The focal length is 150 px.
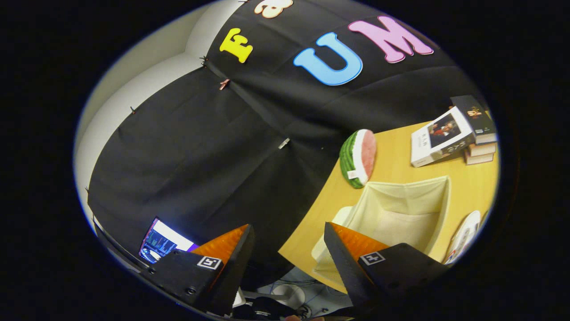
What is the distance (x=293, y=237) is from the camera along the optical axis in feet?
2.02

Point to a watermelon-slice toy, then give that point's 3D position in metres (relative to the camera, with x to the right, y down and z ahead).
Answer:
(359,158), at (0.267, -0.034, 0.513)

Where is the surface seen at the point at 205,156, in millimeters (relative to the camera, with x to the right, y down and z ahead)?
(-573, -74, 883)

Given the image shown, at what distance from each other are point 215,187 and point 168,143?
52.6cm

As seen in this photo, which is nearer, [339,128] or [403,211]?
[403,211]

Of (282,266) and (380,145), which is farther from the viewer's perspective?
(282,266)

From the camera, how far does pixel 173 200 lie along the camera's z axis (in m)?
0.73

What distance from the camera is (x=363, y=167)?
501 mm

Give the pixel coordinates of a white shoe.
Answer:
(463,236)

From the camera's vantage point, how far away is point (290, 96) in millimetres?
851

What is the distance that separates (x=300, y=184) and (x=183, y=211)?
2.967ft

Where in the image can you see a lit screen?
(160,241)

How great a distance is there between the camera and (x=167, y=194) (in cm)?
72.3

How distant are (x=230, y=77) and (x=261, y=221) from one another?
1363mm

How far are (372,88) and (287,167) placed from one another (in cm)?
84.3

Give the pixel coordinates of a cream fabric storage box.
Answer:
(403, 214)

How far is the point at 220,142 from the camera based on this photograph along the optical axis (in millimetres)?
940

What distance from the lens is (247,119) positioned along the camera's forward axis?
104.9 centimetres

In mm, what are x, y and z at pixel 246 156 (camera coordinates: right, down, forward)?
(-306, -78, 1013)

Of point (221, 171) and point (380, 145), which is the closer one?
point (380, 145)

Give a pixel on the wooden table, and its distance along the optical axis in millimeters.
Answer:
[391, 165], 483 millimeters

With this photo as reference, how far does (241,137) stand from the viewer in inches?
39.84
